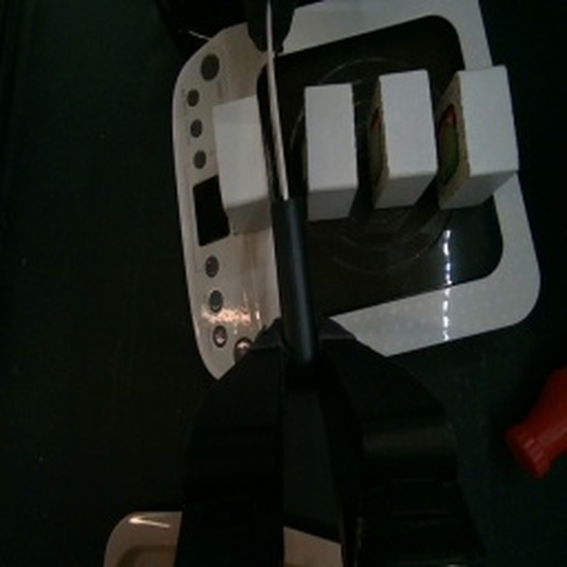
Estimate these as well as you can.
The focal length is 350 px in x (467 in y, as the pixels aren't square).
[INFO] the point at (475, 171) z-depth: 15.1 cm.
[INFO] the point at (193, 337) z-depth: 21.7 cm.
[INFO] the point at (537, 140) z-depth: 21.5 cm.
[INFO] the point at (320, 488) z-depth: 19.8 cm.
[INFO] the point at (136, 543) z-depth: 19.8 cm.
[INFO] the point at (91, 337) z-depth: 22.3 cm.
